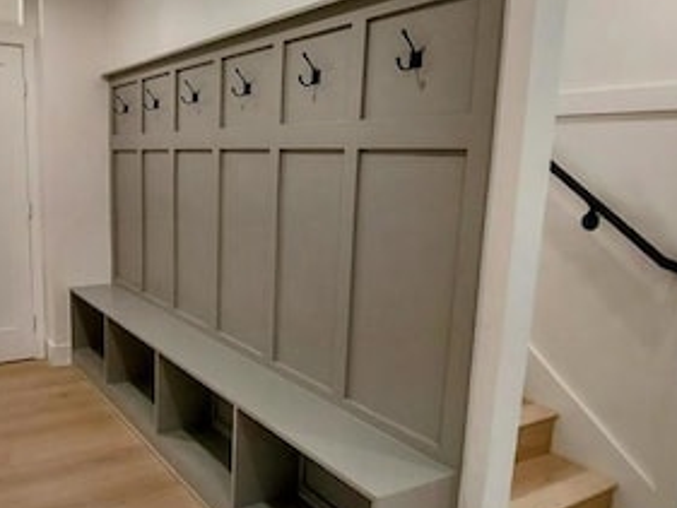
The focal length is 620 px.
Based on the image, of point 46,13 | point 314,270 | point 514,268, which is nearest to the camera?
point 514,268

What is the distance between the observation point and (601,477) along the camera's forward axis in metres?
2.67

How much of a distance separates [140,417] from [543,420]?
1822 mm

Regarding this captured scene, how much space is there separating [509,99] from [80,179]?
294 centimetres

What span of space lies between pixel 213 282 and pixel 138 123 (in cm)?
122

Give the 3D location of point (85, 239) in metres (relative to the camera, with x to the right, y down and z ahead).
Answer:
(-1.67, -0.10, 3.84)

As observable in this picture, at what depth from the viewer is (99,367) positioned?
3615mm

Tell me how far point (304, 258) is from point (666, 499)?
5.07ft

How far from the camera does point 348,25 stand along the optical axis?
209 centimetres

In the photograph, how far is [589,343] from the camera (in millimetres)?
2724

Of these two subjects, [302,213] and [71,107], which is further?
[71,107]

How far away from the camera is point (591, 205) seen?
8.50ft

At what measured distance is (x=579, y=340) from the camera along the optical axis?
2753mm

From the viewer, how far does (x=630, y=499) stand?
2.62 metres

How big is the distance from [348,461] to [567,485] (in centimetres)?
113

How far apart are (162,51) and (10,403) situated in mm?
2131

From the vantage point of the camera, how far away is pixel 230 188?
8.96 feet

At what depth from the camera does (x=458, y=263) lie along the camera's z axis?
1830 mm

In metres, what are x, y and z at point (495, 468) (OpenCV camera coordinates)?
(0.40, 0.59, 1.82)

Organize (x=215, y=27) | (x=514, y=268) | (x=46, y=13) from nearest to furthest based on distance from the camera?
1. (x=514, y=268)
2. (x=215, y=27)
3. (x=46, y=13)

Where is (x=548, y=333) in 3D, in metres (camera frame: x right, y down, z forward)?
(0.83, 0.33, 2.84)

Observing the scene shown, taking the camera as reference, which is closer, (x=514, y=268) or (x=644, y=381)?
(x=514, y=268)

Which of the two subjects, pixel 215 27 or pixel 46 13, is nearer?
pixel 215 27
